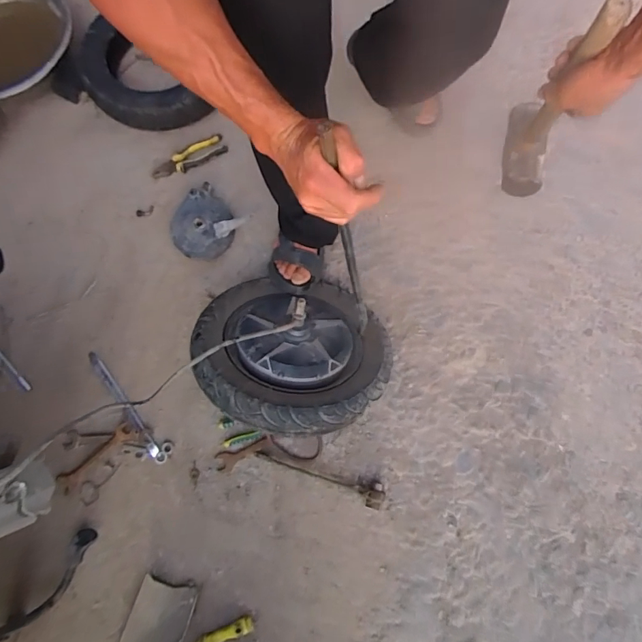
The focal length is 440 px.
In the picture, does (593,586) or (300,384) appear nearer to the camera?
(300,384)

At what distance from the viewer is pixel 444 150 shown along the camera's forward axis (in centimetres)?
110.3

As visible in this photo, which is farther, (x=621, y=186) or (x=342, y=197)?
(x=621, y=186)

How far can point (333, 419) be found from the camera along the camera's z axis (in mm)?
738

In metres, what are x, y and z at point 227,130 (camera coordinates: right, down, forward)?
(-0.236, -0.482, 1.116)

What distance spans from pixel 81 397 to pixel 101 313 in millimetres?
202

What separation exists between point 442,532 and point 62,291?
3.367ft

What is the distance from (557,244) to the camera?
105.5cm

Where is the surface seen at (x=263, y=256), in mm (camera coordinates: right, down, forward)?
(-140, -158, 1076)

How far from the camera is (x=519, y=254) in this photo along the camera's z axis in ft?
3.456

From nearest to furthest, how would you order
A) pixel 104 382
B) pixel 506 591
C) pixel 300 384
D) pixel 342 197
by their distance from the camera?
pixel 342 197 → pixel 300 384 → pixel 506 591 → pixel 104 382

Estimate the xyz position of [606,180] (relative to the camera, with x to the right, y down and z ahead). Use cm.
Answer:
(71.0, -35.0, 110.3)

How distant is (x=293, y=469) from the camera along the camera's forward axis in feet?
3.116

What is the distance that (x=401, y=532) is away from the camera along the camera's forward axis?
917 millimetres

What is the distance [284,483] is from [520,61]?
1.222 m

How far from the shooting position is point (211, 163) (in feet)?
3.572

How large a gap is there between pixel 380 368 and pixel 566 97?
0.496 metres

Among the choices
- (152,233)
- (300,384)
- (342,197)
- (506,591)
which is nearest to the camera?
(342,197)

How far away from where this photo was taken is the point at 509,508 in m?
0.932

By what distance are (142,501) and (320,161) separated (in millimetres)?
839

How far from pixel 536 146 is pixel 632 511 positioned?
0.782 metres

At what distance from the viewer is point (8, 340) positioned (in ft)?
3.331

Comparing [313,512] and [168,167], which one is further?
[168,167]
